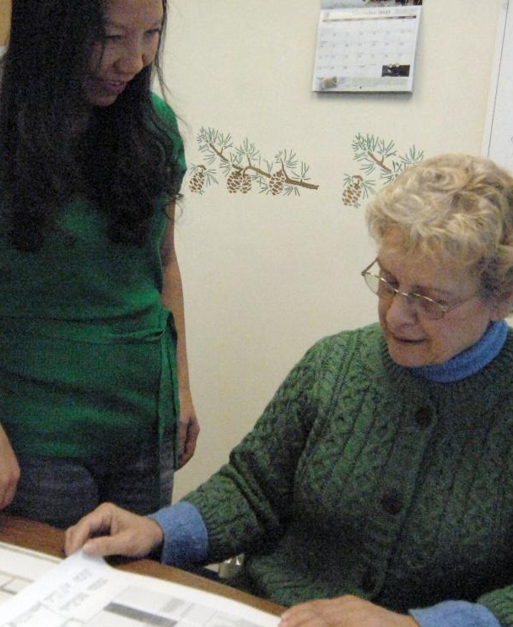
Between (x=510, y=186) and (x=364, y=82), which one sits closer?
(x=510, y=186)

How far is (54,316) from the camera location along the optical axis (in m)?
1.14

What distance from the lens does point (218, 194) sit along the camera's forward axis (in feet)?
7.57

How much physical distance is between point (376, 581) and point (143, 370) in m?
0.46

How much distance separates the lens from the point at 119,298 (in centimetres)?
118

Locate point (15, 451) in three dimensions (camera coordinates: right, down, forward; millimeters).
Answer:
(-352, 201, 1150)

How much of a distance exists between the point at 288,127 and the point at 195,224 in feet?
1.28

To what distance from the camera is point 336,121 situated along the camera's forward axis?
2131 mm

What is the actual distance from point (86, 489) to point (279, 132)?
131 cm

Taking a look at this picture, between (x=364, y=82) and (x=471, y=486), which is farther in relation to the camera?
(x=364, y=82)

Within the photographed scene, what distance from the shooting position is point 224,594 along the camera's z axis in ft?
2.95

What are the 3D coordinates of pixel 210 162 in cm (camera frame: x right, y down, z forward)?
(-13, -43, 231)

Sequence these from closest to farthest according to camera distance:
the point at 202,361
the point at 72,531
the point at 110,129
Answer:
the point at 72,531, the point at 110,129, the point at 202,361

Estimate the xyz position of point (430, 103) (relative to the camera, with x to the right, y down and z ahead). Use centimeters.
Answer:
(43, -52, 203)

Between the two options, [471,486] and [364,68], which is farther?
[364,68]

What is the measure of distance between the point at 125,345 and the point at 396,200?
1.46ft

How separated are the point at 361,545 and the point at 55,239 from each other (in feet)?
1.96

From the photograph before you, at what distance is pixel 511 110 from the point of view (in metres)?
1.94

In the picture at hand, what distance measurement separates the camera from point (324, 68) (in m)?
2.12

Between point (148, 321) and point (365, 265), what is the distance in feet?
3.27

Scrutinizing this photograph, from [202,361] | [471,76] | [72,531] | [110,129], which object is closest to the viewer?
[72,531]

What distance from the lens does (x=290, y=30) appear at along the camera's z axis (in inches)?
85.2

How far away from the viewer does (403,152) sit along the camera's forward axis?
6.78 ft
